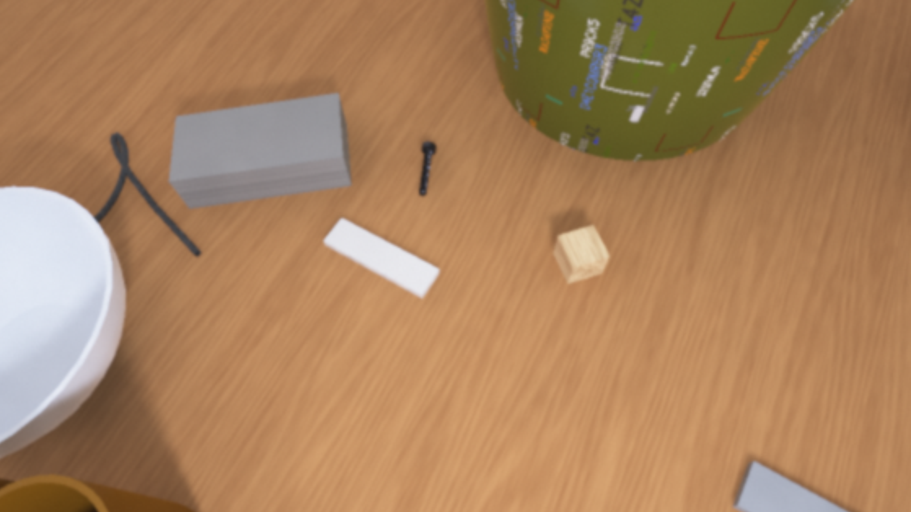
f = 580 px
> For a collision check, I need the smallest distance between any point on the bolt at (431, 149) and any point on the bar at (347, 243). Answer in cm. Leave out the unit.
4.4
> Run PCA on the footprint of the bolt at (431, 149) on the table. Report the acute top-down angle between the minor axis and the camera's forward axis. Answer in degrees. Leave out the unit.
85
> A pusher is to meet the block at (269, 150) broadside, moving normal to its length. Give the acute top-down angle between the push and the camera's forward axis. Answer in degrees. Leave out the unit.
9
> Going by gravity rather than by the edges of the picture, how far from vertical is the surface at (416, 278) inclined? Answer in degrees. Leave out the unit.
89
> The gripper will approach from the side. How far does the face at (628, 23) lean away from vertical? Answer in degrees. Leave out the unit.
4
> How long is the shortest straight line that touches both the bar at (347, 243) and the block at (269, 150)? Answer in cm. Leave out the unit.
3.1
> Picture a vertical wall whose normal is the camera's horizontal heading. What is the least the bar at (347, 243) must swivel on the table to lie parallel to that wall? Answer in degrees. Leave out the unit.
30
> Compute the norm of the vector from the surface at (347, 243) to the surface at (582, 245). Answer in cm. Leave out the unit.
15.6
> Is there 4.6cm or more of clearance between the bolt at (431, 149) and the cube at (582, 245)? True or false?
true
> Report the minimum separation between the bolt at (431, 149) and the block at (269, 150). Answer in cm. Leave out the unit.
5.1
